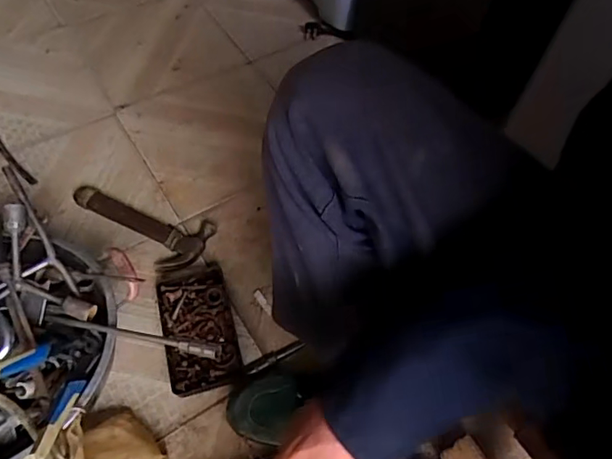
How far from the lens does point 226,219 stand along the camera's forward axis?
0.901 m

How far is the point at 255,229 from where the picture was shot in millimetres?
888

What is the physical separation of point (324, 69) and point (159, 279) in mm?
563

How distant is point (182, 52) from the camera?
1278 millimetres

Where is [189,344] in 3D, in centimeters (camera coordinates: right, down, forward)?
(-13.8, 13.6, 58.8)

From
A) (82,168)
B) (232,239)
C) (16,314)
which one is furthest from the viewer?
(82,168)

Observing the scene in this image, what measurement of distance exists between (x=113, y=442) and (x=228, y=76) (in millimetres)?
812

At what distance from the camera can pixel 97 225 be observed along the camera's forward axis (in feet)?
2.921

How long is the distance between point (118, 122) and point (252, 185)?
0.336 metres

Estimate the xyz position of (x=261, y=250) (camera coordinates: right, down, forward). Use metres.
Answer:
(-0.077, 0.036, 0.864)

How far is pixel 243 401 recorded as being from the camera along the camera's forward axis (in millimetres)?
680

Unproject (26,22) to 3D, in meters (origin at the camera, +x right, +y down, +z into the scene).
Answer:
(-0.747, -0.555, 1.349)

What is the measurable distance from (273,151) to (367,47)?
105mm

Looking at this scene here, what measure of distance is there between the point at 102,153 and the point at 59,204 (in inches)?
5.18

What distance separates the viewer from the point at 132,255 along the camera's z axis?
867 millimetres

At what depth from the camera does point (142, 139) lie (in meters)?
1.038

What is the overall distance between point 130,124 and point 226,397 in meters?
0.626

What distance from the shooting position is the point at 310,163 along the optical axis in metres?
0.365

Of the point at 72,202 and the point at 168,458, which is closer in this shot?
the point at 168,458

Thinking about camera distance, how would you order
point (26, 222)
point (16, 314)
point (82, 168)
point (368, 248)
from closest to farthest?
point (368, 248)
point (16, 314)
point (26, 222)
point (82, 168)

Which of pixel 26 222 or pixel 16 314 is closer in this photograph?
pixel 16 314

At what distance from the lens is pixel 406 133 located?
355 millimetres
